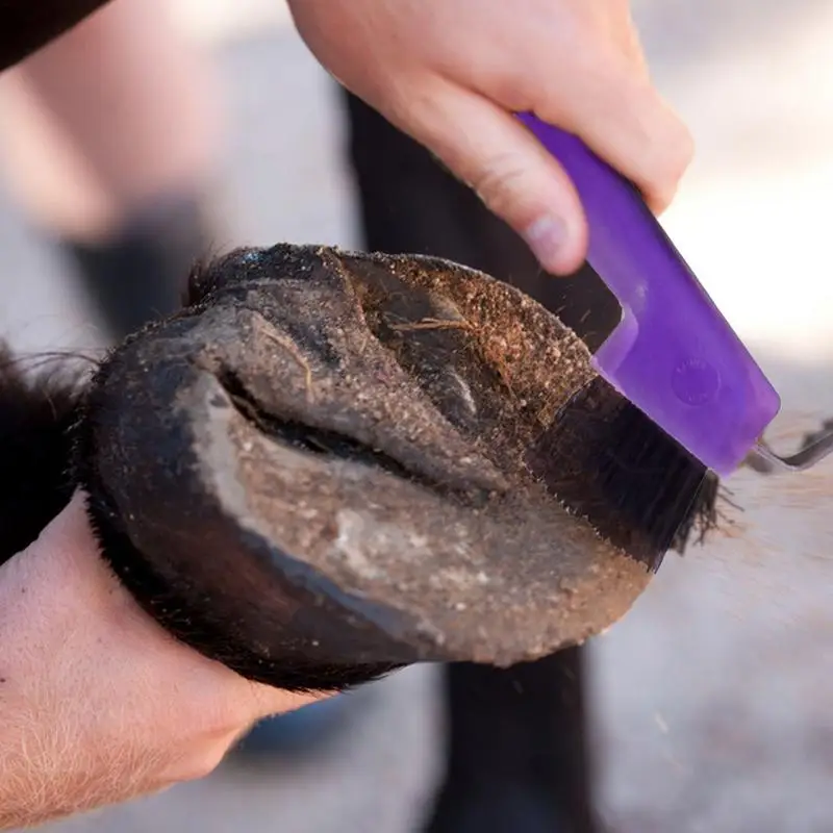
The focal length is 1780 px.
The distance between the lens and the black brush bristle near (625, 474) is 418 mm.
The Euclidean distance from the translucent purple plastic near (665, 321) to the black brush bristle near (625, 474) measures 37 mm.
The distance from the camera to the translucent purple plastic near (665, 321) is 410 mm.
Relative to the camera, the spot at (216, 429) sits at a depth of 360 mm.
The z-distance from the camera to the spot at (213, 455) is 357 mm.
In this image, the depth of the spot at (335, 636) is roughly 357 mm.
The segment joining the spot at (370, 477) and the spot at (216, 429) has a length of 35 mm.
